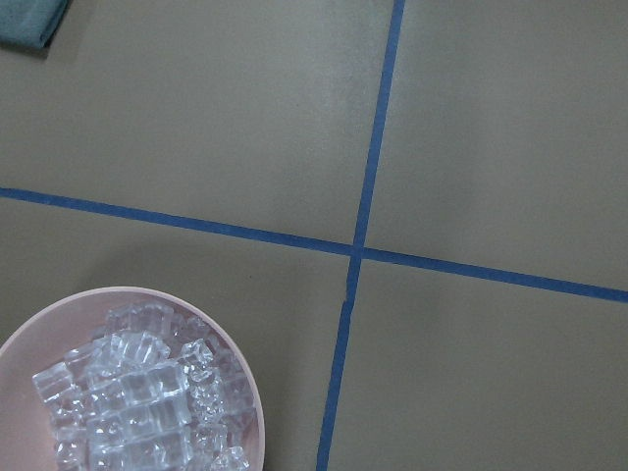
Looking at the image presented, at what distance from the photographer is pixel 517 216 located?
40.5 cm

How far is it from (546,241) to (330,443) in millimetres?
257

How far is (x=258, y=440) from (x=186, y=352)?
8.6 centimetres

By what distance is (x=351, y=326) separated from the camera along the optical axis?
398 millimetres

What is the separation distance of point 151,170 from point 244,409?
0.763 feet

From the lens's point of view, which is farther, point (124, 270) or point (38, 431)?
point (124, 270)

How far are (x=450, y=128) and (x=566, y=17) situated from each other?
0.157m

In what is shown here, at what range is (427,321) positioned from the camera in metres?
0.396

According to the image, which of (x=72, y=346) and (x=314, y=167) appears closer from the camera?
(x=72, y=346)

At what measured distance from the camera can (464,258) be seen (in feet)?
1.319

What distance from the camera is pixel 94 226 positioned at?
0.419 metres

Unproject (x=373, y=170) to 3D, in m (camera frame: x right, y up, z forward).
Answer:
(0.053, 0.059, 0.416)

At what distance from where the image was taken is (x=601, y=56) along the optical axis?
422 millimetres

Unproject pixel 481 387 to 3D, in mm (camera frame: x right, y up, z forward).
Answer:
(142, -131, 387)

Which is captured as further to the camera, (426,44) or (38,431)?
(426,44)

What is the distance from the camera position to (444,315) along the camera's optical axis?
15.60 inches

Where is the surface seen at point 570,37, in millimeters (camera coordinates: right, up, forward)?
(240, 185, 425)

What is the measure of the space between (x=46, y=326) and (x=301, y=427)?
21.6 cm

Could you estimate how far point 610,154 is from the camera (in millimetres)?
409

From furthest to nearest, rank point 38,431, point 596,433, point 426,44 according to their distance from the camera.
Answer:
point 426,44 → point 596,433 → point 38,431

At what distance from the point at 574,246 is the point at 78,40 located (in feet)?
1.658

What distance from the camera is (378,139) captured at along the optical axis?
419 mm

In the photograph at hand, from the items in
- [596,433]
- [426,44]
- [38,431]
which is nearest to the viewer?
[38,431]
